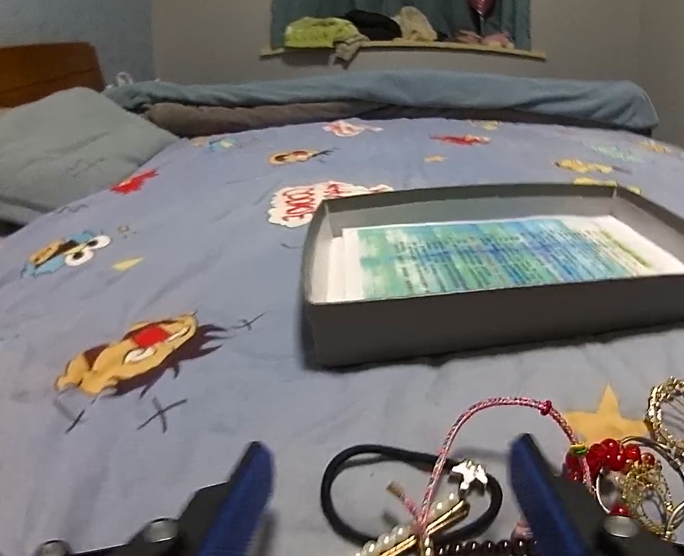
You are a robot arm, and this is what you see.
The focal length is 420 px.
camera-to-point (74, 100) distance: 896 millimetres
nearer of point (416, 60) and point (271, 275): point (271, 275)
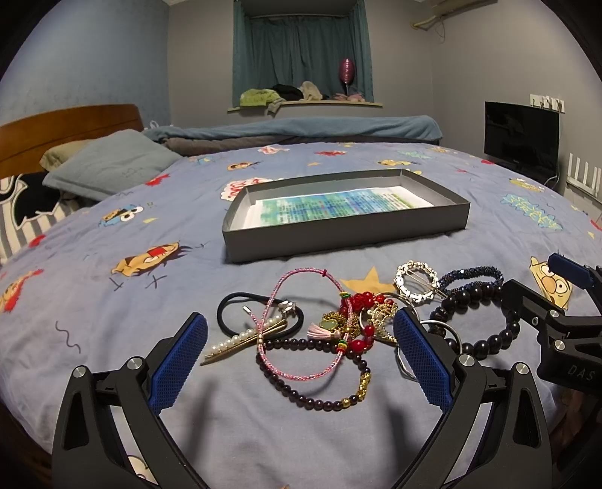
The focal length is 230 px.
camera-to-point (193, 186) distance: 540 millimetres
nearer of point (473, 117) and point (261, 130): point (261, 130)
